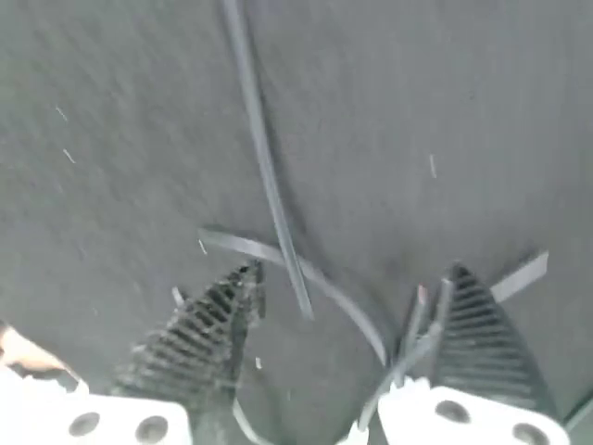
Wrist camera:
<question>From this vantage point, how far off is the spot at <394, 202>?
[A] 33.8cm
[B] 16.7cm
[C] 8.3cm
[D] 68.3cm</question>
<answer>[B]</answer>
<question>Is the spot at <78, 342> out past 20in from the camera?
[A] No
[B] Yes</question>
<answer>[A]</answer>
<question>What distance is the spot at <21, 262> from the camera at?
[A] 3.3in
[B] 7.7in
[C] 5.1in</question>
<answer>[B]</answer>
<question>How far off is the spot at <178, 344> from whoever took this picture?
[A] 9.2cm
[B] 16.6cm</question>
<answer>[A]</answer>
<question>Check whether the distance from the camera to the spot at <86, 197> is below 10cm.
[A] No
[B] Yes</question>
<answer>[A]</answer>
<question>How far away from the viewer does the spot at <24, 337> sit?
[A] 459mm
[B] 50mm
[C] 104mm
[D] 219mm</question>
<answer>[D]</answer>
